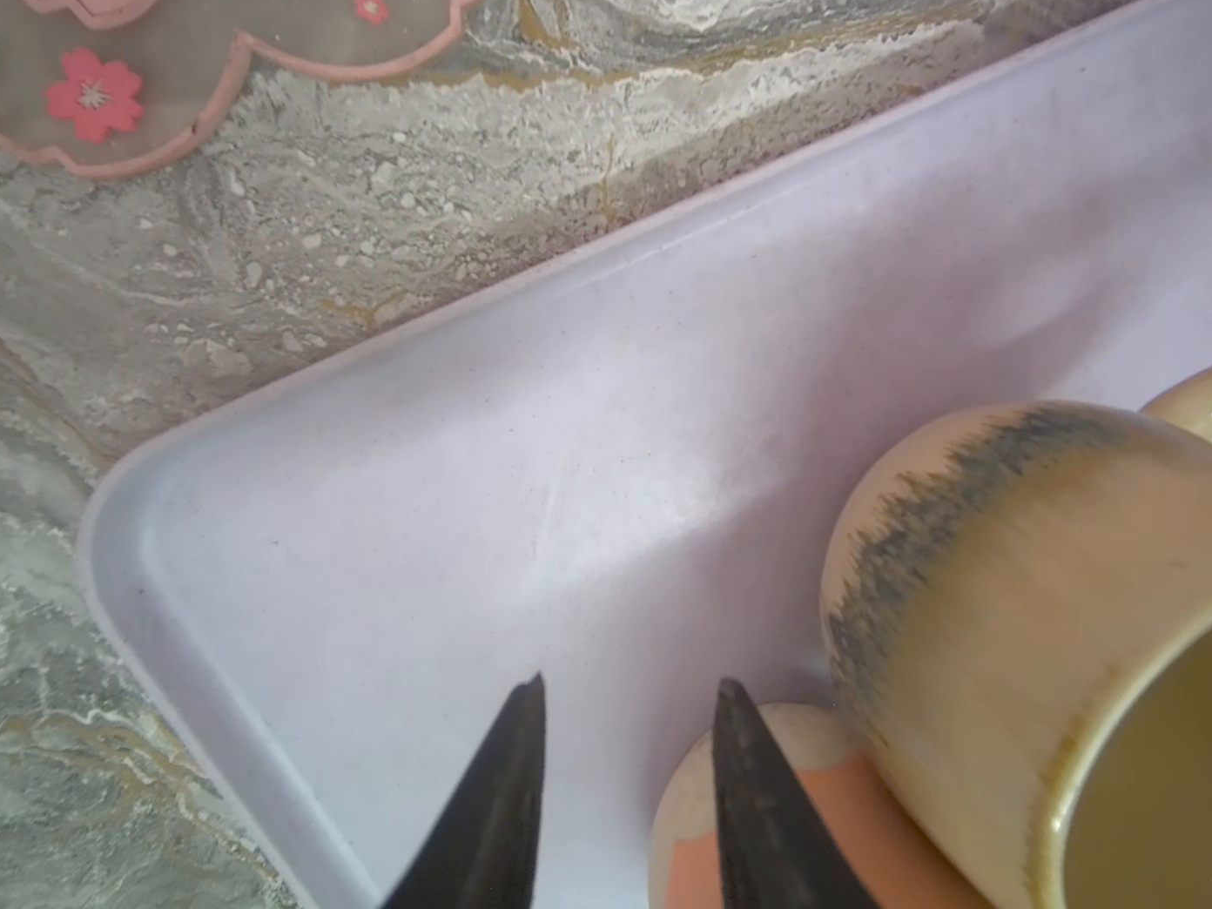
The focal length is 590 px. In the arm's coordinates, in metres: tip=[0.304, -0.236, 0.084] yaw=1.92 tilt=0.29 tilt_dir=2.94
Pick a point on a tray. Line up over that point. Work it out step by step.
Tray: at (552, 486)
Spot straight below the gripper: (585, 511)
Offset right in the image ≈ -0.009 m
Offset up in the image ≈ 0.008 m
Image right, in the arm's axes = (cos(yaw), sin(yaw)) = (cos(1.92), sin(1.92)) = (-0.342, 0.940)
Image up, in the arm's axes = (-sin(yaw), cos(yaw)) = (-0.940, -0.342)
Move = offset right * image right + offset up * image up = -0.009 * (-0.342, 0.940) + 0.008 * (-0.940, -0.342) = (-0.004, -0.011) m
Target = tip + move = (0.304, -0.236) + (-0.004, -0.011) = (0.300, -0.247) m
Length of the move = sqrt((-0.004)^2 + (-0.011)^2) = 0.012 m
Lined up to begin with (within 0.02 m)? 0.012 < 0.02, so yes
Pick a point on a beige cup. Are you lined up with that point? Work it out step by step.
Beige cup: at (1150, 653)
Spot straight below the gripper: (585, 511)
Offset right in the image ≈ 0.077 m
Offset up in the image ≈ 0.013 m (as if seen from straight overhead; perspective puts the point's pixel below the landing spot)
Image right, in the arm's axes = (cos(yaw), sin(yaw)) = (cos(1.92), sin(1.92)) = (-0.342, 0.940)
Image up, in the arm's axes = (-sin(yaw), cos(yaw)) = (-0.940, -0.342)
Move = offset right * image right + offset up * image up = 0.077 * (-0.342, 0.940) + 0.013 * (-0.940, -0.342) = (-0.039, 0.068) m
Target = tip + move = (0.304, -0.236) + (-0.039, 0.068) = (0.265, -0.168) m
Length of the move = sqrt((-0.039)^2 + 0.068^2) = 0.078 m
Lined up (within 0.02 m)? 0.078 >= 0.02, so no
